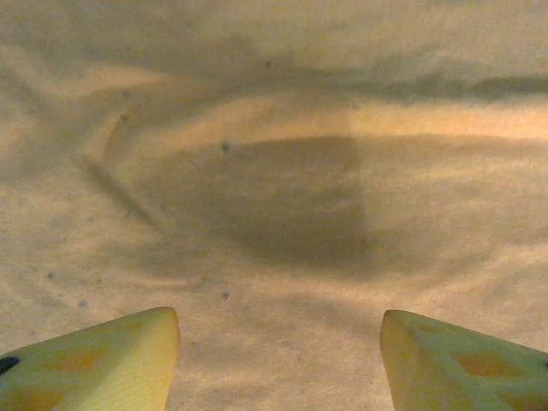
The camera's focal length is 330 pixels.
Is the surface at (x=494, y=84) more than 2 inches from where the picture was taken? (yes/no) yes
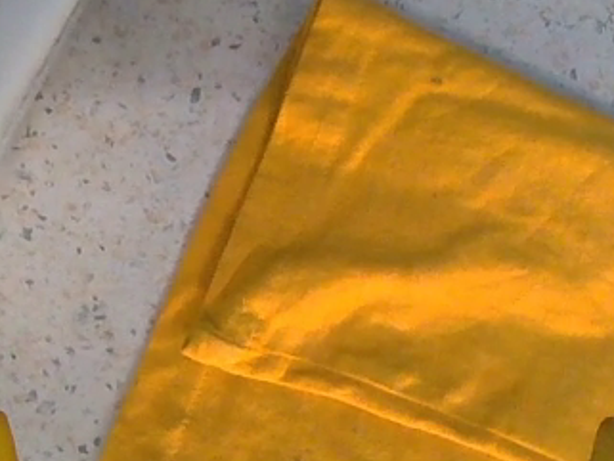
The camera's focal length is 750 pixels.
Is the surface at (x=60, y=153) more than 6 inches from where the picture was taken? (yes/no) yes
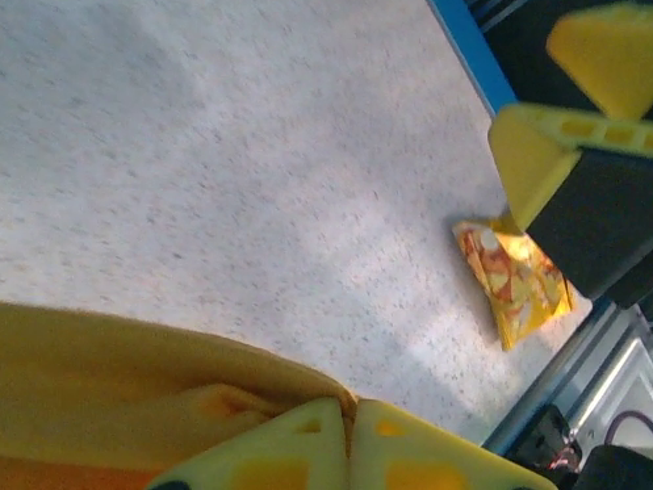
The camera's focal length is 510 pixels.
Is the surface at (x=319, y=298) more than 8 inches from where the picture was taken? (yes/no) yes
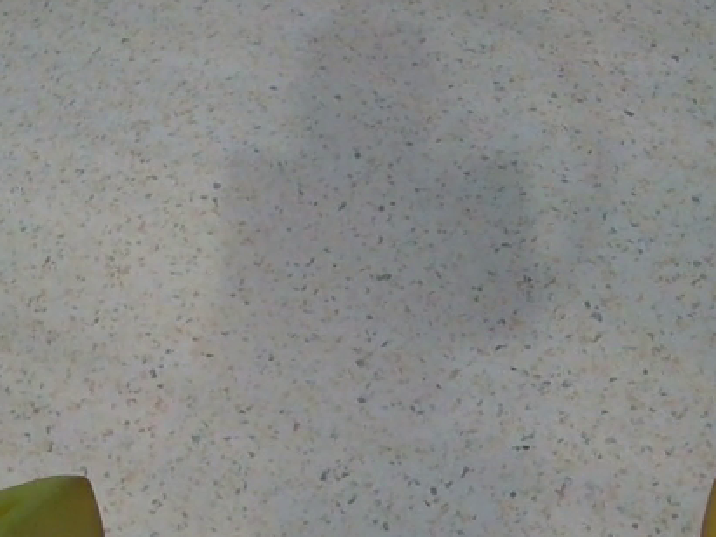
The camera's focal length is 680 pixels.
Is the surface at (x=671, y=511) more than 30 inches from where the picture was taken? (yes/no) no
